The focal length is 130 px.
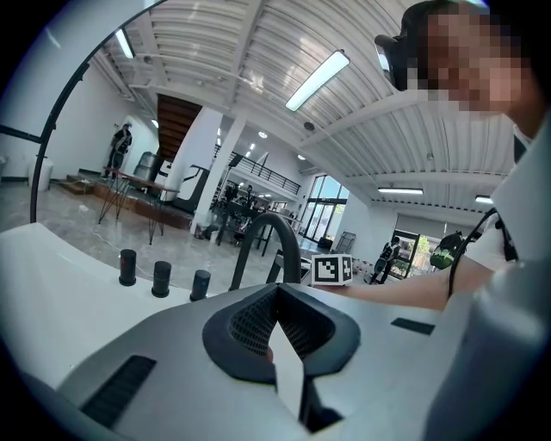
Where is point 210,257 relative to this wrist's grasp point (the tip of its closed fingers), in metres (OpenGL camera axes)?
(-0.935, -0.468, -1.580)

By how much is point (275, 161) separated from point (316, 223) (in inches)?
110.30

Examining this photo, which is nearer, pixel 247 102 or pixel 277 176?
pixel 247 102

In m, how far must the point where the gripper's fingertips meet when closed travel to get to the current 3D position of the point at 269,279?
0.311

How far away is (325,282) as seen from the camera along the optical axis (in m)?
0.244

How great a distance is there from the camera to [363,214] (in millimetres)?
4249

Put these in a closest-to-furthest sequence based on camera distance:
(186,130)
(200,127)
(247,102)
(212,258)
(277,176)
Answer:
1. (212,258)
2. (247,102)
3. (200,127)
4. (186,130)
5. (277,176)

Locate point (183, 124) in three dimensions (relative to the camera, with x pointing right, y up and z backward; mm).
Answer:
(-2340, 2439, -2436)

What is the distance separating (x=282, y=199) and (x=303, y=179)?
1161 mm

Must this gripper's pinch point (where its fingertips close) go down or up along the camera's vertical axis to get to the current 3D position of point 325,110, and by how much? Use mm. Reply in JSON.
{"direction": "up", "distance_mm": 1896}

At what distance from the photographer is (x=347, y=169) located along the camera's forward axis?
10.464 ft

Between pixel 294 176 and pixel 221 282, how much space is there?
4.565 metres

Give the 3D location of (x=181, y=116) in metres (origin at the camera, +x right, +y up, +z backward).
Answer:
(-2.368, 2.594, -2.292)

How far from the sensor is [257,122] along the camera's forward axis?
2365 mm

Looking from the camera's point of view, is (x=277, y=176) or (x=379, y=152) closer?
(x=379, y=152)

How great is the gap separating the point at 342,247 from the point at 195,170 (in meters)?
5.154

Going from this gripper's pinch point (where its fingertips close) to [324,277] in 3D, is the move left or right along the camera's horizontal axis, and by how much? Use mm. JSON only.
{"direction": "right", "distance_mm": 93}

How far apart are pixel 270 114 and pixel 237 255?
2.833 meters

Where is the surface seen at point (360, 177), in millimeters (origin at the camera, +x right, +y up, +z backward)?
(2354, 1214, -3167)

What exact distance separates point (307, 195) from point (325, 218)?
1.061 meters

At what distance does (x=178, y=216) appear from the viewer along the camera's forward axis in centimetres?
208.9

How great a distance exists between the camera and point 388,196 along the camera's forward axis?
3423 millimetres

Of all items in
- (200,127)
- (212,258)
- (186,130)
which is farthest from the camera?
(186,130)

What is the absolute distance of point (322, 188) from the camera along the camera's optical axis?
15.263 ft

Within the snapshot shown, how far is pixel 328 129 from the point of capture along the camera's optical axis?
2001 mm

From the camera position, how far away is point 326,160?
318.8 cm
